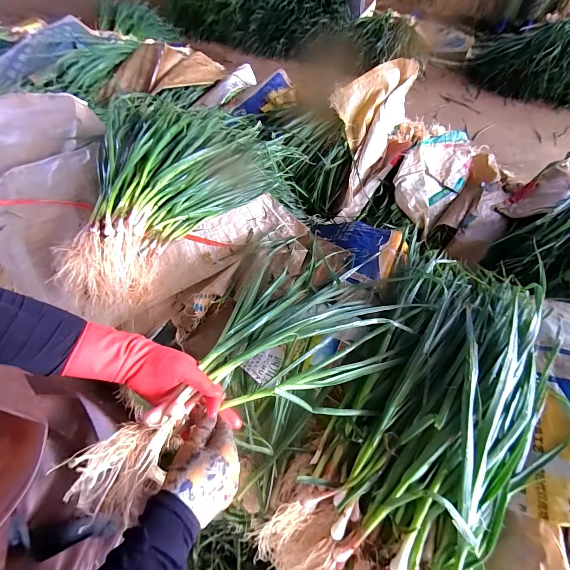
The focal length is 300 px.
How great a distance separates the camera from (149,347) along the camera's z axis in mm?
394

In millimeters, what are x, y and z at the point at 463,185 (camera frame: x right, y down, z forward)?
(631, -352, 1059)

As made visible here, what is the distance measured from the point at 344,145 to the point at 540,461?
0.974 meters

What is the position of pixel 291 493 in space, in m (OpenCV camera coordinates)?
(0.010, 0.335, 0.481)

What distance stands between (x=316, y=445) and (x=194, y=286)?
16.89 inches

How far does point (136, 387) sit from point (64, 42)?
1788mm

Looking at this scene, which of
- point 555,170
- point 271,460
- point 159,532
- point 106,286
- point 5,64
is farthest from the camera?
point 5,64

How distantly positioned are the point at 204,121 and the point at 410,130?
808 millimetres

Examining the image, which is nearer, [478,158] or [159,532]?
[159,532]

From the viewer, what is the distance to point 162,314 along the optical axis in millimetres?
657

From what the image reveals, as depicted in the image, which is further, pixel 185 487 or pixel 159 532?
pixel 185 487

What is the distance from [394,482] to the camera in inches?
16.43

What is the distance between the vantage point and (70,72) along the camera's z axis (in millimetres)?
1342

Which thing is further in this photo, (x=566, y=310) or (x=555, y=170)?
(x=555, y=170)

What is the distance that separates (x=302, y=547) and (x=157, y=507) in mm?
257

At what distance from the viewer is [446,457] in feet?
1.374

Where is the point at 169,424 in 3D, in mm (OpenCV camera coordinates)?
(-134, 161, 346)

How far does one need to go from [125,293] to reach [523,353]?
75.6 cm

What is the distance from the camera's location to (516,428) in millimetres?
420

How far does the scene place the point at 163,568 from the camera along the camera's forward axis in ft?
0.870

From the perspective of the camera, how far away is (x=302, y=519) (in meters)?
0.427

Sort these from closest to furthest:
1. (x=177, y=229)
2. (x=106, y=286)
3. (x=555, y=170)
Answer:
(x=106, y=286), (x=177, y=229), (x=555, y=170)

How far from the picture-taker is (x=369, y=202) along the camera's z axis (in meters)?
0.997
